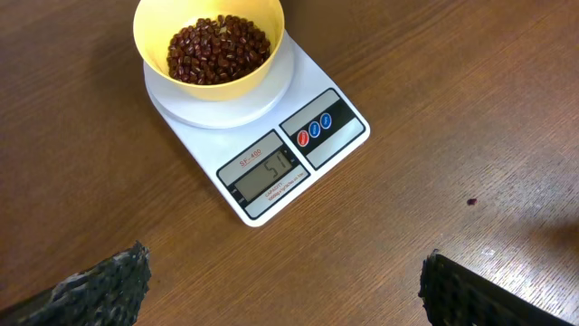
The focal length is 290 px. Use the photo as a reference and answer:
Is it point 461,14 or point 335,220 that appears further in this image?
point 461,14

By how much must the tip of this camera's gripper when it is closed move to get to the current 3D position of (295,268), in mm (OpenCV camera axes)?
(6, 61, 169)

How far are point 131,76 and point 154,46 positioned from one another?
0.084 m

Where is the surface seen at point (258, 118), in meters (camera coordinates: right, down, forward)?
(-0.029, -0.042, 0.273)

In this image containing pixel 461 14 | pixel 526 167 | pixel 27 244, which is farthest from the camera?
pixel 461 14

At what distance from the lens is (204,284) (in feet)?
0.842

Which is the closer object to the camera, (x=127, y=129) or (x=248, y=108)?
(x=248, y=108)

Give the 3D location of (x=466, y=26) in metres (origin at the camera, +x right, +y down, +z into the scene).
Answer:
(0.213, -0.165, 0.350)

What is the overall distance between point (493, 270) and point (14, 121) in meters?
0.489

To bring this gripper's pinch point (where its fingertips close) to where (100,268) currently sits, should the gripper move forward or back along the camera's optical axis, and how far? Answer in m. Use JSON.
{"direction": "back", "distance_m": 0.019}

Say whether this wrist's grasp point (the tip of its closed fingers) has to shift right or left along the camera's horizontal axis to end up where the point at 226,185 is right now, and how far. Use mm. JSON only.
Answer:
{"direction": "left", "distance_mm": 55}

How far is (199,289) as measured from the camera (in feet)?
0.838

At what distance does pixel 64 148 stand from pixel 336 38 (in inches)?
12.11

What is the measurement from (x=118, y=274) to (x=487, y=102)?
1.223ft

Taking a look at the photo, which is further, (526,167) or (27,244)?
(526,167)

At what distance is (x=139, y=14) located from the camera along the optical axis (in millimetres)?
233

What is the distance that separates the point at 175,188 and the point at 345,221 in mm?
164

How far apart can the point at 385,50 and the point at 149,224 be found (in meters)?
0.310

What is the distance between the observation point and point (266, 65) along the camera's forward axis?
0.229m

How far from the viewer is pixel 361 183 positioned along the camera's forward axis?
0.290m

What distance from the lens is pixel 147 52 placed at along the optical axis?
23.5cm

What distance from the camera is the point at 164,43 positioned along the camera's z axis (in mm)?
263

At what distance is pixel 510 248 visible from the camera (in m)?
0.279

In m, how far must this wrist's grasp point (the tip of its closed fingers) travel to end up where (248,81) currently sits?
0.169

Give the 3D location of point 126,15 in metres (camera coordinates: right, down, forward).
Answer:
(-0.188, -0.170, 0.334)

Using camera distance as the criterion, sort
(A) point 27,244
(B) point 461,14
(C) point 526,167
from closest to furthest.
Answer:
(A) point 27,244, (C) point 526,167, (B) point 461,14

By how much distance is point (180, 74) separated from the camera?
25.8 cm
